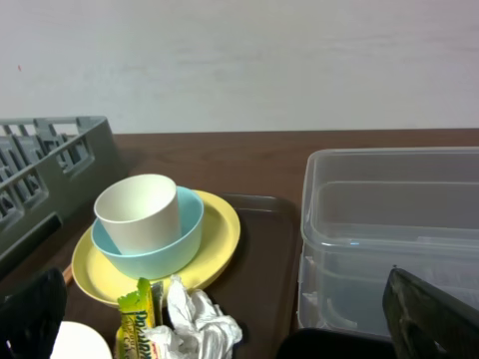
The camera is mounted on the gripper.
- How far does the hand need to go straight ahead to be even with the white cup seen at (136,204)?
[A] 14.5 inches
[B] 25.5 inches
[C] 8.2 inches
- C
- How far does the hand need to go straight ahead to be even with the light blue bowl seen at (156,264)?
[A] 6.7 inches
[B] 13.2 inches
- A
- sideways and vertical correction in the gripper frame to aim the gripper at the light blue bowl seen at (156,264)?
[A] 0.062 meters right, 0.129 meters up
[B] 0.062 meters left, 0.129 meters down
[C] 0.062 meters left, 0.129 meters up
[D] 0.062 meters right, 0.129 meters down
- B
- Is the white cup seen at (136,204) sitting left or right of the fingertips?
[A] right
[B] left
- B
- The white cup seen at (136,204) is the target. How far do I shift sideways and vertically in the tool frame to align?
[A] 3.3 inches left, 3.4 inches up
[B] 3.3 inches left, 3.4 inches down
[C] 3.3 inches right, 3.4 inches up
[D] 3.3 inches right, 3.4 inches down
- B
